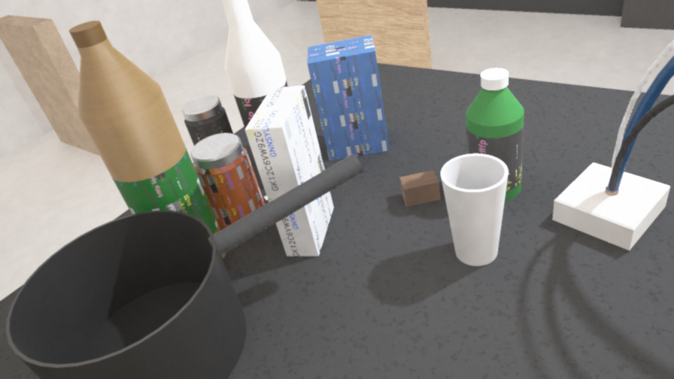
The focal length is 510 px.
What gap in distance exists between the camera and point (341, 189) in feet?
2.409

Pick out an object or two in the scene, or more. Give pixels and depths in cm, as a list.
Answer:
- box [348, 97]: 73.7 cm
- bottle [497, 126]: 58.6 cm
- pot [144, 292]: 62.7 cm

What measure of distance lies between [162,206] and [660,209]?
0.562 m

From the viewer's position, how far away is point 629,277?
0.521 meters

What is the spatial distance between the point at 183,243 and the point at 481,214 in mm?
334

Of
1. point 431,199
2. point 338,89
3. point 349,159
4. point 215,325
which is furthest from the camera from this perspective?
point 338,89

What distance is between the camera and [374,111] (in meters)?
0.752

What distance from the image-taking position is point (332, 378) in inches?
19.33

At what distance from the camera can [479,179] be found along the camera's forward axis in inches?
22.08

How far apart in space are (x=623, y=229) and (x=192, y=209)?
476 millimetres

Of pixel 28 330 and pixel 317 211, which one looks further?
pixel 317 211

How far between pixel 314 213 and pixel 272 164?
9.4 centimetres

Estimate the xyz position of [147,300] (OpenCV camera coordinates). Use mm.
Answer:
(-229, 135, 619)

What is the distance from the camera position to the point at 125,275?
0.606 meters

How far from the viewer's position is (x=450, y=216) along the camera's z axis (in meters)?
0.546

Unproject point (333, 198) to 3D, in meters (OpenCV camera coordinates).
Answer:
(-0.005, 0.012, 0.722)

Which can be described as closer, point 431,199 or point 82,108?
point 82,108

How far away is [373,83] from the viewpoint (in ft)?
2.378
